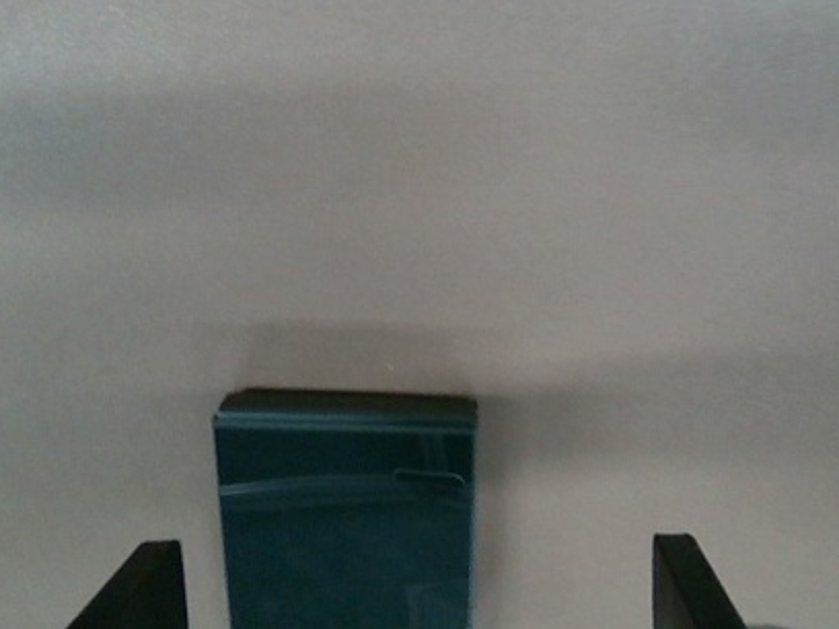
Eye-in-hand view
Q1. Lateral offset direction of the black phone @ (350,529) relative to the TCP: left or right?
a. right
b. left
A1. b

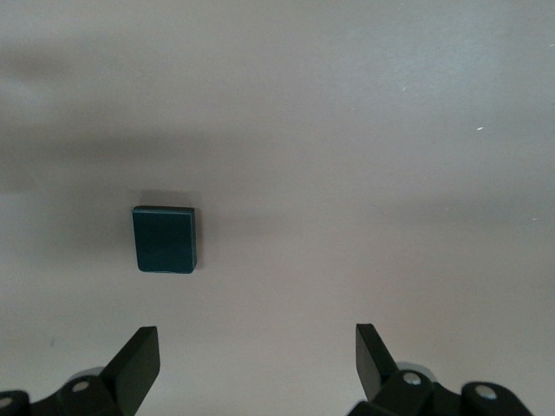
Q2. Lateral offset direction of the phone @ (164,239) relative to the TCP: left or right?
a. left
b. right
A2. a

